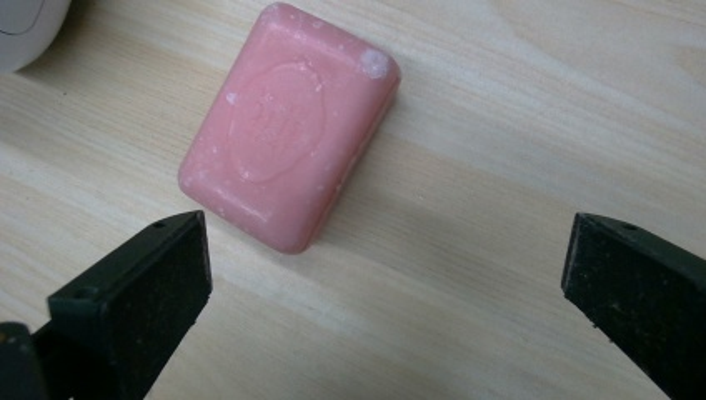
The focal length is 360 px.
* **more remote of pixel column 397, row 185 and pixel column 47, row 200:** pixel column 47, row 200
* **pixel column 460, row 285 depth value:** 13.9 centimetres
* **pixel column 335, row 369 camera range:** 14.5 centimetres
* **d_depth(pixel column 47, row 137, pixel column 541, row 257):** 3.0 centimetres
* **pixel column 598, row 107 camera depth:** 13.4 centimetres
